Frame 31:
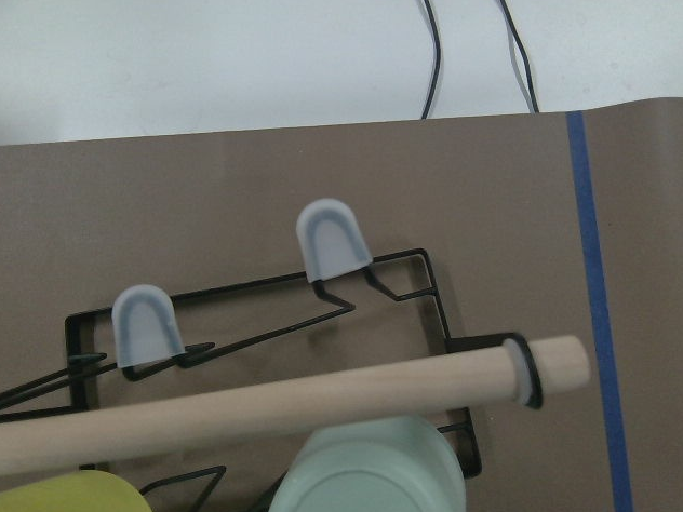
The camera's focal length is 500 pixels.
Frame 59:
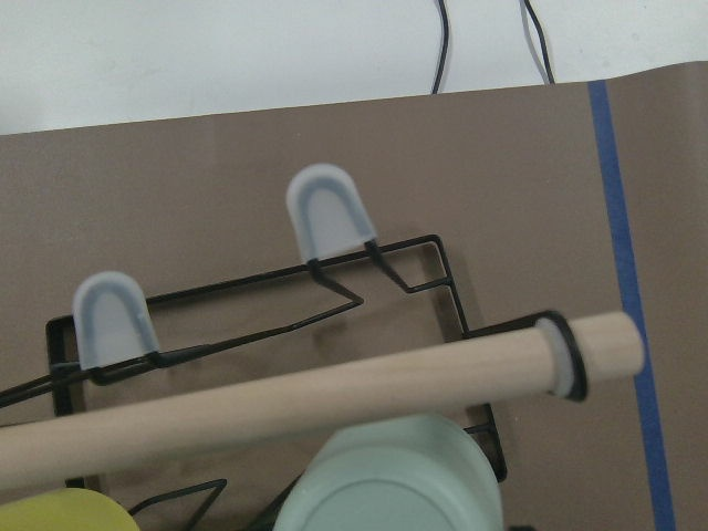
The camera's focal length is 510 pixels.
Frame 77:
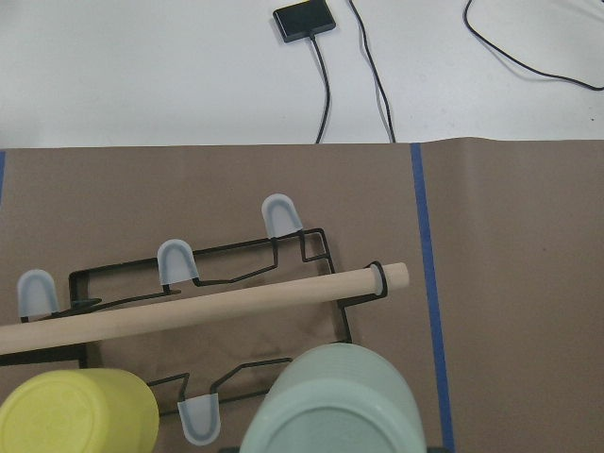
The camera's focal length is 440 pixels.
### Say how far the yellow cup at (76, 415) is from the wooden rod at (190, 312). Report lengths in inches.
~3.1 inches

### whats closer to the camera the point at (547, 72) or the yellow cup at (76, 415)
The yellow cup at (76, 415)

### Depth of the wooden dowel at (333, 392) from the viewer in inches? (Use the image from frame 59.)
~4.4 inches

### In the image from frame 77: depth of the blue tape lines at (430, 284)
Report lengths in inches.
~16.4 inches

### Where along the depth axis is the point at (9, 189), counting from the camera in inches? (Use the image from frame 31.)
~13.6 inches

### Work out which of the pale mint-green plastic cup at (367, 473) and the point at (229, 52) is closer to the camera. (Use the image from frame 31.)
The pale mint-green plastic cup at (367, 473)

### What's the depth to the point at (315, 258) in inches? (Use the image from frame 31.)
~6.2 inches

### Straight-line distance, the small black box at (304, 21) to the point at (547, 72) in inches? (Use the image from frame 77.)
~13.4 inches

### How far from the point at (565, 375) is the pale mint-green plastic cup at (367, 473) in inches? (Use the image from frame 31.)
~2.5 inches

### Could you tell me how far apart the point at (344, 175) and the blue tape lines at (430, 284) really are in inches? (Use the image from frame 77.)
~5.3 inches

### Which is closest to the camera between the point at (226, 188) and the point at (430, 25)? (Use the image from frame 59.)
The point at (226, 188)

